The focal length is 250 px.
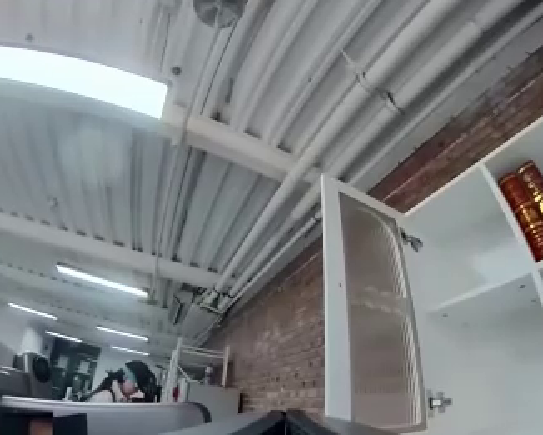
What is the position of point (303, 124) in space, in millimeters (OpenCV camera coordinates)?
(198, -598, 1627)

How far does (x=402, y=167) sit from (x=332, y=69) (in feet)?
2.158

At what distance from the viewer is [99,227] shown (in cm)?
260.9

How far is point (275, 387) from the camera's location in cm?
153.8

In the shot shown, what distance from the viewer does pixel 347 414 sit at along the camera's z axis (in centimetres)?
30.4

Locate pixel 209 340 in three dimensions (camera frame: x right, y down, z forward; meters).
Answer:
(-1.180, 2.178, 4.127)

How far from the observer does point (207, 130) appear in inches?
61.33

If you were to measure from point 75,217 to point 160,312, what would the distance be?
1.845m

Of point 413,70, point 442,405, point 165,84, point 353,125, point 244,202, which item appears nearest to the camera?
point 442,405

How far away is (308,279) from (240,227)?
961mm

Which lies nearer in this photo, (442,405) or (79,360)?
(442,405)

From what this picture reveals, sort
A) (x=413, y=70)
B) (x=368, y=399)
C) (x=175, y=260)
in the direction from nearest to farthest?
(x=368, y=399), (x=413, y=70), (x=175, y=260)

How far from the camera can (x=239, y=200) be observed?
2.194 meters

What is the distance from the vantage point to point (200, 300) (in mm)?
3071

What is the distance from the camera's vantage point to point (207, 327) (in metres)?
3.803

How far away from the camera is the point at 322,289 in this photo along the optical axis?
4.983 feet

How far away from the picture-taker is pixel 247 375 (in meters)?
2.048

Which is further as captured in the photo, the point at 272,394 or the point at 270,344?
the point at 270,344

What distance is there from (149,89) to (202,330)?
3.614 meters

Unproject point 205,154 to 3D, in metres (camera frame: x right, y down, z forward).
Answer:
(-0.476, -0.470, 1.878)

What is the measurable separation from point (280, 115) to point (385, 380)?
5.082 feet

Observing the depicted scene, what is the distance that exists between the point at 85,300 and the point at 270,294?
10.533ft

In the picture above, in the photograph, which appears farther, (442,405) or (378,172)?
(378,172)
